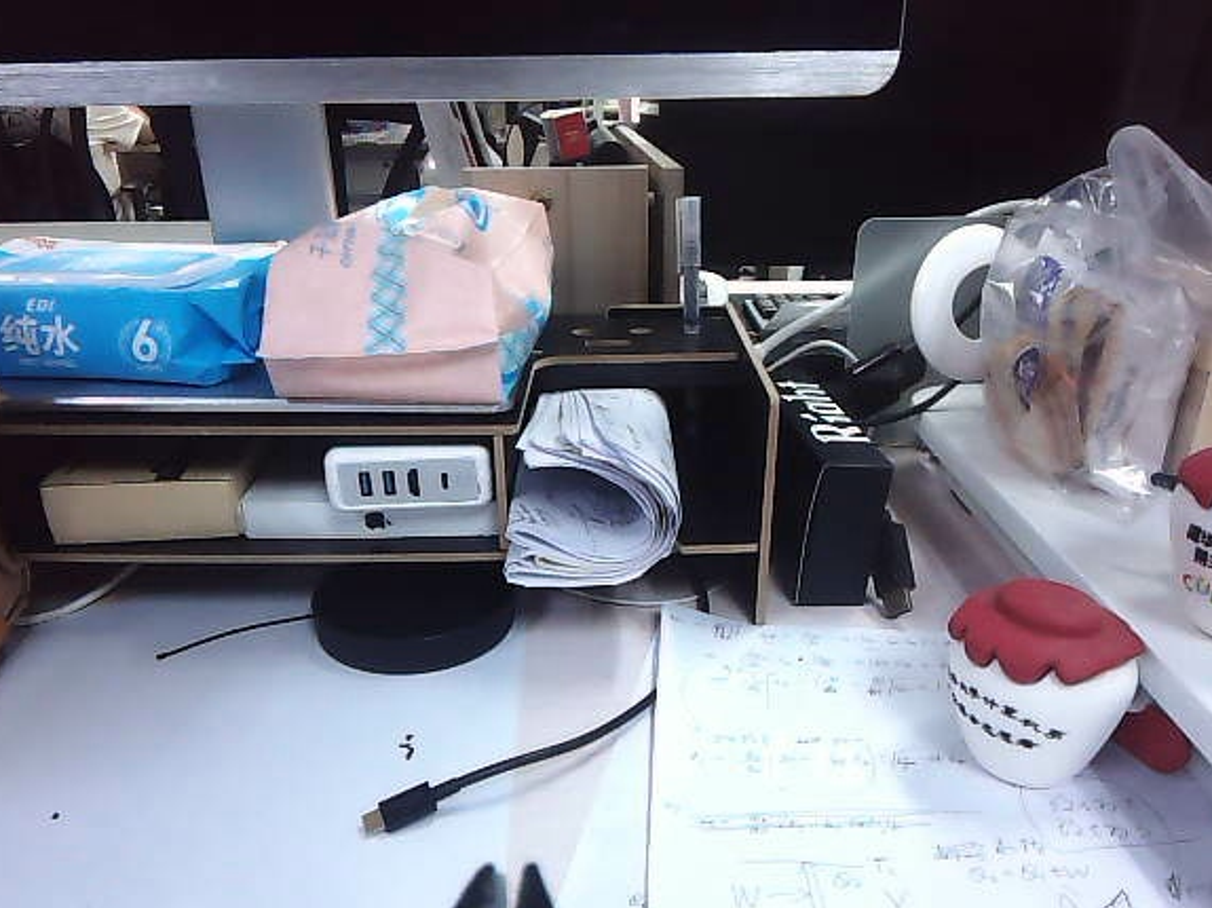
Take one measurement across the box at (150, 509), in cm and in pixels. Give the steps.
True size ≈ 3.9 cm
Endpoints: (149, 460), (152, 538)
Apparent size = √((152 - 149)² + (538 - 460)²) = 78 px
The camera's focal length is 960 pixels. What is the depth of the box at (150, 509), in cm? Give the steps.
Depth = focal length · true size / apparent size = 960 · 3.9 / 78 = 48.0 cm
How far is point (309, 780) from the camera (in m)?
0.379
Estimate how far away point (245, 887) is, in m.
0.328
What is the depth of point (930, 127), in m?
0.932
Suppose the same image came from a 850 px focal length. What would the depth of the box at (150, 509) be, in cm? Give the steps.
Depth = focal length · true size / apparent size = 850 · 3.9 / 78 = 42.5 cm
